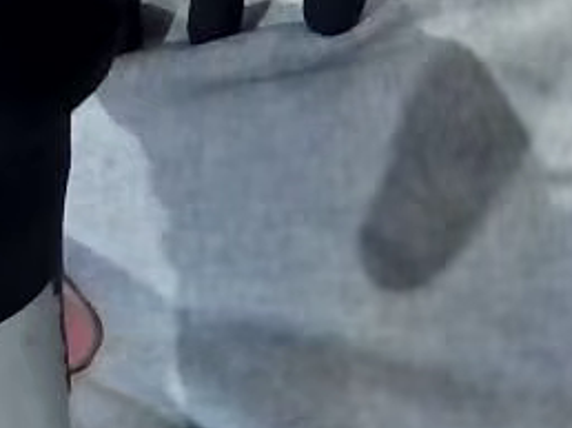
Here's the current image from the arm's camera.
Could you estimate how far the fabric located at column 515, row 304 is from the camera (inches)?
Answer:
The camera sees the fabric located at column 515, row 304 at a depth of 6.9 in.
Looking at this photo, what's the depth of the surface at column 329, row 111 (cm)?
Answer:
From the lens, the surface at column 329, row 111 is about 17.3 cm away.
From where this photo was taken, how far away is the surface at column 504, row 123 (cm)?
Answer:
Relative to the camera, the surface at column 504, row 123 sits at a depth of 18.8 cm.
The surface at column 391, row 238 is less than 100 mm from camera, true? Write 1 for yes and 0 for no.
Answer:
0
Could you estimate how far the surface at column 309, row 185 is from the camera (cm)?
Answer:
The estimated depth of the surface at column 309, row 185 from the camera is 16.8 cm.
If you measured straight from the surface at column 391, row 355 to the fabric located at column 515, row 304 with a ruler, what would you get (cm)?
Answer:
The real-world distance between the surface at column 391, row 355 and the fabric located at column 515, row 304 is approximately 3.2 cm.
